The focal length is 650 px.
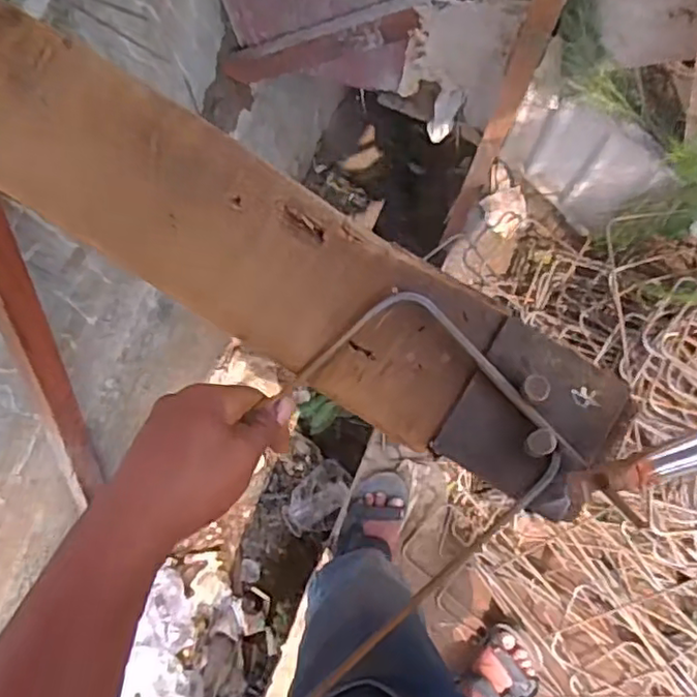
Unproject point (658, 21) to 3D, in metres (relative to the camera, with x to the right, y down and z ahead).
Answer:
(0.368, -0.389, 0.751)

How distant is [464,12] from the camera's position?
99.1cm

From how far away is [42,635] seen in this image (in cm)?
33.1

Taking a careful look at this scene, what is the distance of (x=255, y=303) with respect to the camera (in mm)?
444

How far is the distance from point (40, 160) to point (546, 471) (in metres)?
0.396

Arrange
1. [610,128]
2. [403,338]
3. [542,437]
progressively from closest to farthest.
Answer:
1. [542,437]
2. [403,338]
3. [610,128]

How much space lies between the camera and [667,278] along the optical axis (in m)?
1.064

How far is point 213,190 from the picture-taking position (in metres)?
0.453

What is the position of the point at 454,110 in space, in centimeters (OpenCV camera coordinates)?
(21.0, -46.9, 127.0)

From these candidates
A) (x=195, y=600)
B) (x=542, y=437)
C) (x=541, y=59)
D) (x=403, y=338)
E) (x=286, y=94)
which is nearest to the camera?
(x=542, y=437)

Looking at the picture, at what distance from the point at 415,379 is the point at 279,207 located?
150mm

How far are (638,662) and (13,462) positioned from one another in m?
1.267

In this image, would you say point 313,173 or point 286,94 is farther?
point 313,173

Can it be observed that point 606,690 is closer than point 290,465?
Yes

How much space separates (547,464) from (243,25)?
1270 mm

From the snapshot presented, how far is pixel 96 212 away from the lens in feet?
1.486

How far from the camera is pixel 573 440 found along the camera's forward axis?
1.274ft

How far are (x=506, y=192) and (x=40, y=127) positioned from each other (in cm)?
98.3

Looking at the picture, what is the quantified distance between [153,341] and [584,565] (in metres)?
1.014

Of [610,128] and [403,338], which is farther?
[610,128]

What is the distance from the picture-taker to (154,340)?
148.7cm

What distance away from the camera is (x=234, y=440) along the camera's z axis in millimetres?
380

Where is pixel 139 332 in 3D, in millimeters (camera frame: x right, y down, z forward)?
(-455, -34, 1451)
